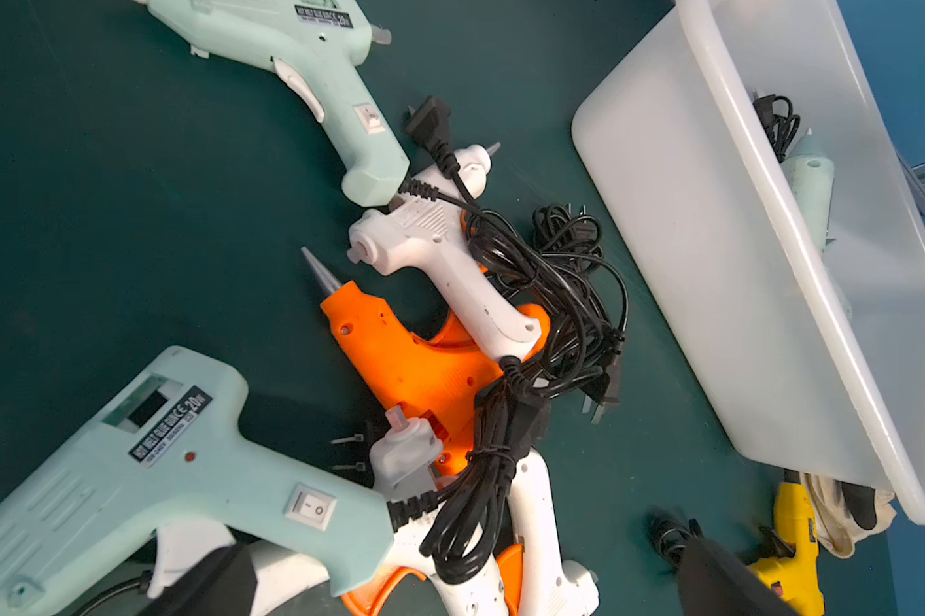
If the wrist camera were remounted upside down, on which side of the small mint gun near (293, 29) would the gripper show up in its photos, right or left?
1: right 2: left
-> 2: left
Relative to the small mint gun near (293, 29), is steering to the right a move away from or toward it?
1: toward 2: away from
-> 2: away from
